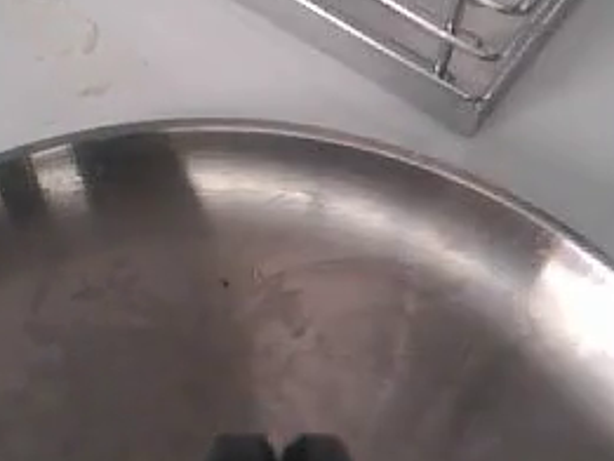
Q: Is the spot at <302, 8> less than 30 inches from the camera?
A: yes
Q: What's the depth to the spot at <586, 74> (inches)?
A: 12.8 inches
Q: How far does the camera sit from the spot at <165, 111> (inches)?
A: 12.5 inches
Q: I need to know: is the spot at <415, 168> over 20 inches from the camera?
A: no
Q: Estimate the distance between the camera and the spot at <450, 259>. In inches, please.
A: 10.8 inches
